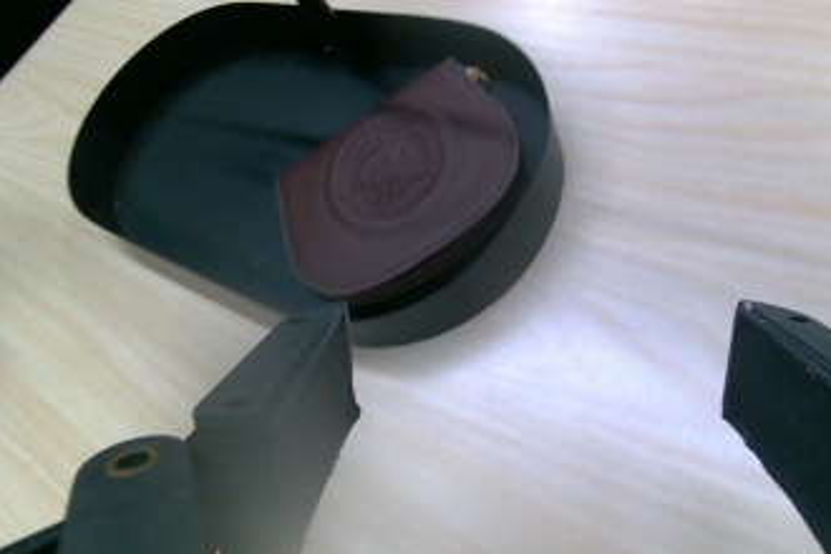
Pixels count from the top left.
The brown leather coin pouch at (391, 195) lies at roughly 21.9 centimeters from the camera.
The real-world width of the brown leather coin pouch at (391, 195) is close to 10.5 centimeters.
